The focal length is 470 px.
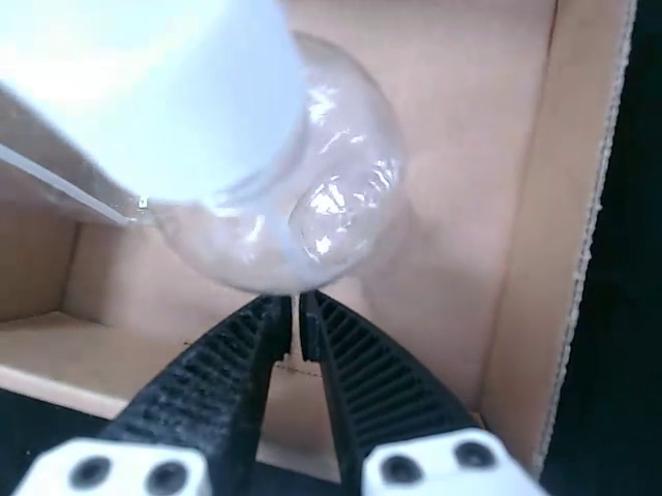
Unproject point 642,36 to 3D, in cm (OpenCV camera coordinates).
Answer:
(9.9, -6.4, 14.5)

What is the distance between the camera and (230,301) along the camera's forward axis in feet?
0.532

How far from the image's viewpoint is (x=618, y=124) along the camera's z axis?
0.145 metres

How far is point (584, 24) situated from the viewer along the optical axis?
124mm

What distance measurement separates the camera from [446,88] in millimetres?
151

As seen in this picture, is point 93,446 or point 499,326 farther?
point 499,326

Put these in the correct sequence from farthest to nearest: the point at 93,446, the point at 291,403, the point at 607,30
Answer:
1. the point at 291,403
2. the point at 607,30
3. the point at 93,446

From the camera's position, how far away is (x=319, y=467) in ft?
0.366

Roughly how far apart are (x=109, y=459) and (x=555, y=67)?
0.494 ft

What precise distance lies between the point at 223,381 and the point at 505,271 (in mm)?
97

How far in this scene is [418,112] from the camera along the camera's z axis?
0.153m

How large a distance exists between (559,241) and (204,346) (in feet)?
0.284

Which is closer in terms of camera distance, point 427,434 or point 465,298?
point 427,434

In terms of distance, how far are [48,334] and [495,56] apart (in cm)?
16.4

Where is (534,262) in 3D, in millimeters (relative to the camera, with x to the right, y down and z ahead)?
(57, 5, 128)

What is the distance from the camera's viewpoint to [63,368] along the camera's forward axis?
0.120 metres

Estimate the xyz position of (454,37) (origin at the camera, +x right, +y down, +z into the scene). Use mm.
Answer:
(42, -66, 152)

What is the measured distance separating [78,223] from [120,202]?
0.021 metres

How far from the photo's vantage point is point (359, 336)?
11.1 cm

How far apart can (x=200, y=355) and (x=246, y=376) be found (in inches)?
0.49

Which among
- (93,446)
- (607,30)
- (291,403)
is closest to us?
(93,446)

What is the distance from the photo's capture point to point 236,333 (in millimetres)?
109

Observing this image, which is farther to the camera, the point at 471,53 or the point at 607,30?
the point at 471,53
